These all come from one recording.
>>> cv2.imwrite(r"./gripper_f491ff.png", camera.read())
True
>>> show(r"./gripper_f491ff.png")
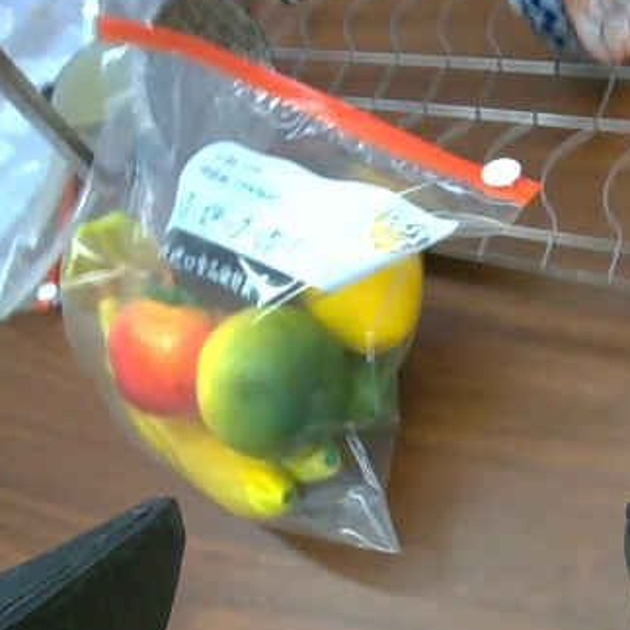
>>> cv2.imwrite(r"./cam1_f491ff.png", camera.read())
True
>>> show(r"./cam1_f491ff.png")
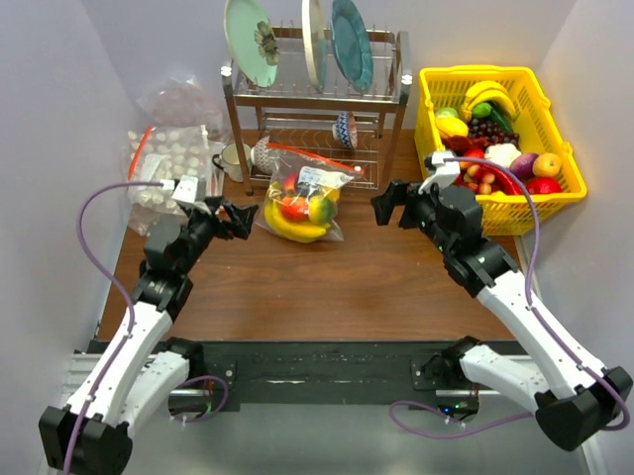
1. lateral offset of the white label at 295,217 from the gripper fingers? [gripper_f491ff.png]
left 4.8 centimeters
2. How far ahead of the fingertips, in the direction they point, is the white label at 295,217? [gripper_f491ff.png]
20.5 centimeters
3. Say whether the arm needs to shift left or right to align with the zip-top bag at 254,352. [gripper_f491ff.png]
left
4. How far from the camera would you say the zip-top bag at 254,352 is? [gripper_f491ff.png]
34.1 centimeters
